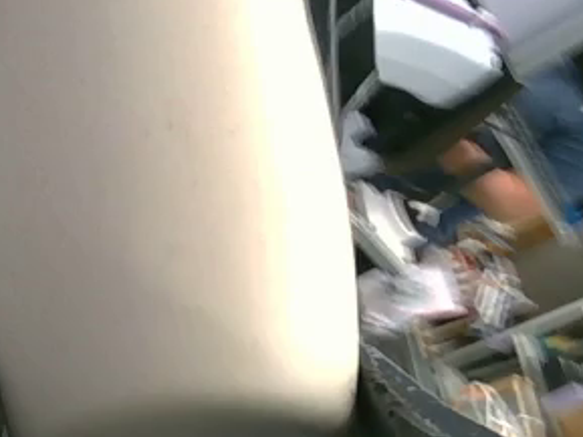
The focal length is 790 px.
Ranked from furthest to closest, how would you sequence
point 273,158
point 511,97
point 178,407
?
point 511,97, point 273,158, point 178,407

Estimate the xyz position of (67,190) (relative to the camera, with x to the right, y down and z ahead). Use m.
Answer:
(-0.036, -0.005, 0.123)

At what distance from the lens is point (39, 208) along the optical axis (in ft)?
0.402

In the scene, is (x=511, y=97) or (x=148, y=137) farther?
(x=511, y=97)

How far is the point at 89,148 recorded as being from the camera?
0.411 ft

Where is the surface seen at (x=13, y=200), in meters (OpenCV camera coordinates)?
(-0.046, -0.003, 0.126)

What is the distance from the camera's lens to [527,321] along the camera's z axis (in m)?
4.233

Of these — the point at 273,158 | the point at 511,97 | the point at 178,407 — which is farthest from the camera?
the point at 511,97

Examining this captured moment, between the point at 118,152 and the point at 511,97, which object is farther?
the point at 511,97

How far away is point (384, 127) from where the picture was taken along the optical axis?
2.012ft

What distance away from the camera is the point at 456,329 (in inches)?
163.07

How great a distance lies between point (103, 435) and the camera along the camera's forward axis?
0.112 meters

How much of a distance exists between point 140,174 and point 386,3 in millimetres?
364

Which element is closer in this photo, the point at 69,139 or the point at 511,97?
the point at 69,139

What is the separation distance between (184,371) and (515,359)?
4.220m

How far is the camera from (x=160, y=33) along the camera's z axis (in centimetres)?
13.6

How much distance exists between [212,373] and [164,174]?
0.108 feet

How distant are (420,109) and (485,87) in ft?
0.155

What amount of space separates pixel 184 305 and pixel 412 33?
404mm

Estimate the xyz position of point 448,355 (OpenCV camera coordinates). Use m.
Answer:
(0.808, 0.718, 4.214)

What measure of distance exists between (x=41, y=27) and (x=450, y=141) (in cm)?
51.1

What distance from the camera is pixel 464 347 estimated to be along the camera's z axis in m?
4.184

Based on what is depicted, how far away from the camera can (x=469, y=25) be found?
0.548 m
